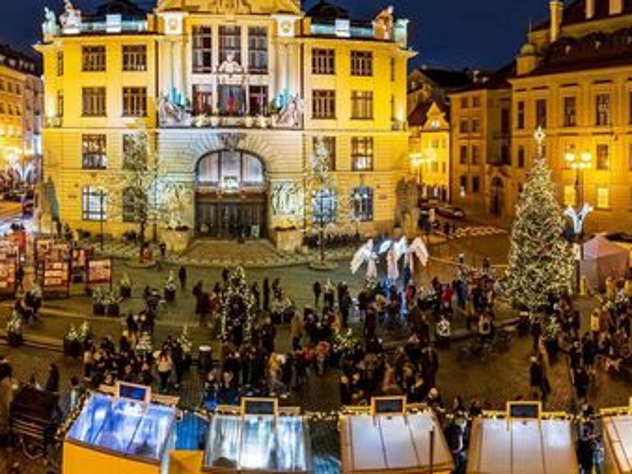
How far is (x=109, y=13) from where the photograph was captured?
5086 centimetres

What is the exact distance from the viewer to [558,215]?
27595 millimetres

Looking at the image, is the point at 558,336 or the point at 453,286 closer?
the point at 558,336

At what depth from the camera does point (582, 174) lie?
50.3 metres

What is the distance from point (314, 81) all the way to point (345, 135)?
3972 millimetres

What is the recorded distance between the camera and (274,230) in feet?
153

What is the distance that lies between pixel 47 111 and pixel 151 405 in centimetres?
4343

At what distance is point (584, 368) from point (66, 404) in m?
12.9

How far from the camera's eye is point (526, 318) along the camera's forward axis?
2695 centimetres

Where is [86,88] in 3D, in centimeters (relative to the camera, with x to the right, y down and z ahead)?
(-1408, -929, 5126)

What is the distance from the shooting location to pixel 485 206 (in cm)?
6579

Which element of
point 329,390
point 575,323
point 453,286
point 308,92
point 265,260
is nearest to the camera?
point 329,390

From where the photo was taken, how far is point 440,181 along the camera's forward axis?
7467cm

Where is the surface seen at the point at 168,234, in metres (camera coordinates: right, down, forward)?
(-8.04, -0.19, 45.33)

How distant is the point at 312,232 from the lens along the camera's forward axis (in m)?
49.0

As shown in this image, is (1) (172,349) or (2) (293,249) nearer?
(1) (172,349)

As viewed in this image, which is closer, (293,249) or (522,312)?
(522,312)

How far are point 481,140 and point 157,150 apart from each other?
98.2ft

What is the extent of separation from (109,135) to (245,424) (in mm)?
39665

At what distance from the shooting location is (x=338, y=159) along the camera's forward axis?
50.8 m

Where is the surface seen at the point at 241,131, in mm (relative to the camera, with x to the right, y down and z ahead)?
(-4409, -6415, 48592)

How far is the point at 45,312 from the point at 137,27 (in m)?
25.0

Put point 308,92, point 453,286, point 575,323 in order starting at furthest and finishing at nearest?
point 308,92, point 453,286, point 575,323
